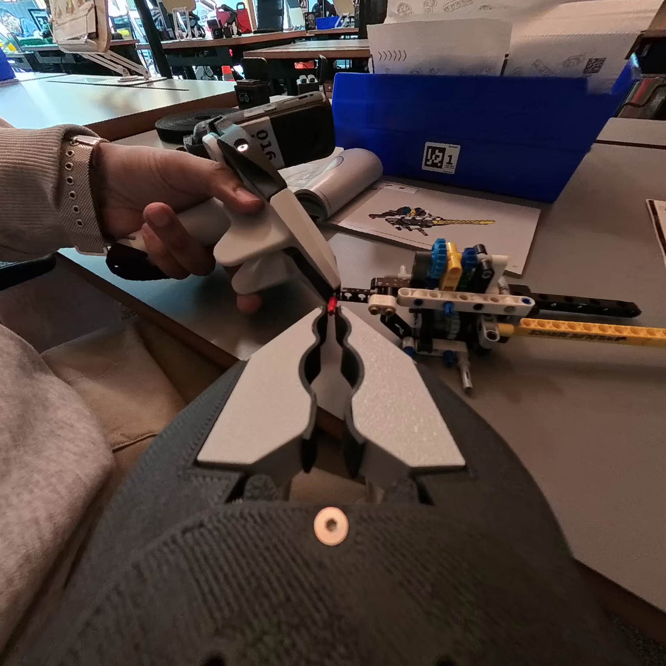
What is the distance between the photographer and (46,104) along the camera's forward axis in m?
0.72

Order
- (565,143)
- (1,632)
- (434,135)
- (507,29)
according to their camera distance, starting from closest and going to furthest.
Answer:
(1,632) → (507,29) → (565,143) → (434,135)

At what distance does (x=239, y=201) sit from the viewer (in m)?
0.16

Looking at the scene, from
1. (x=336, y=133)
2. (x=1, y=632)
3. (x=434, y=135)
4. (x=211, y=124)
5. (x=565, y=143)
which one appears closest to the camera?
(x=1, y=632)

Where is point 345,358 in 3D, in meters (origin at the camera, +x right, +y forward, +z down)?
(0.005, 0.105, 0.010)

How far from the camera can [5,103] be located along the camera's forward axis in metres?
0.77

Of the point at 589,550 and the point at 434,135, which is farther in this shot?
the point at 434,135

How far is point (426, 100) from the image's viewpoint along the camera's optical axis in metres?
0.30

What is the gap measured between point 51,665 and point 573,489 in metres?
0.17

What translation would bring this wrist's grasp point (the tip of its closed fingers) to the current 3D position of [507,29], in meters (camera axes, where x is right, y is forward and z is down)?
(0.143, 0.076, -0.233)

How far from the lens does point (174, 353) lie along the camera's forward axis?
0.24 metres

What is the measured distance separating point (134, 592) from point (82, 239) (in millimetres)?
239

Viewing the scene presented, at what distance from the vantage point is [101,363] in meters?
0.23

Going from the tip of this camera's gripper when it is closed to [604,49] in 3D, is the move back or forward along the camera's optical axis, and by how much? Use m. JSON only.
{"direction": "forward", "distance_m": 0.064}

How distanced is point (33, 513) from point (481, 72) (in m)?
0.43

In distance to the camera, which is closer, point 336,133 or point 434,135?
point 434,135

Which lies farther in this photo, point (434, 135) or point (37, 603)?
point (434, 135)

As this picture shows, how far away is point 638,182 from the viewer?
0.33 m

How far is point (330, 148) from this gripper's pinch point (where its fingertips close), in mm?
172

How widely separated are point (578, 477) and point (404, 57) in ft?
1.27

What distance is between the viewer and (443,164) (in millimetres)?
334

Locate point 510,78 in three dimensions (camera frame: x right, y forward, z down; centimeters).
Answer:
(16.0, 25.3, -23.0)

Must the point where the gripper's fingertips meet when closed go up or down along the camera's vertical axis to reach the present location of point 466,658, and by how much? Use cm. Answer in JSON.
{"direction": "down", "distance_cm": 5.7}

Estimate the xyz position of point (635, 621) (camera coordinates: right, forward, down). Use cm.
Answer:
(11.5, 10.6, 11.0)

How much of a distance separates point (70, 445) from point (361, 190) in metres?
0.34

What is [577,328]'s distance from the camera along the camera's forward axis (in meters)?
0.15

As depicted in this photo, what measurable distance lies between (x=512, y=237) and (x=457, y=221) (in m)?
0.05
